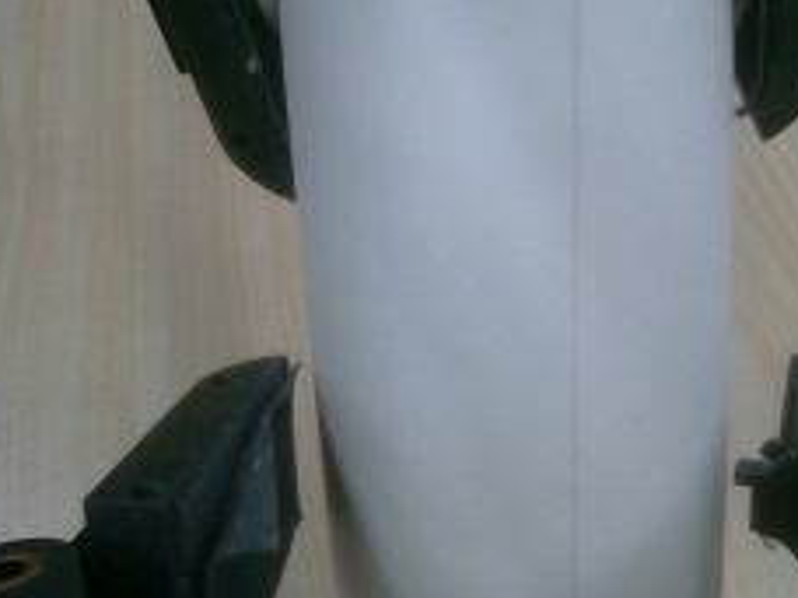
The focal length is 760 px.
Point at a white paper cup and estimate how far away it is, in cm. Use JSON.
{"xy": [509, 61], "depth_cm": 7.6}
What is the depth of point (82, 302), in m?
0.196
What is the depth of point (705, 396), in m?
0.088
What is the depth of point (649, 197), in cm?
8.1
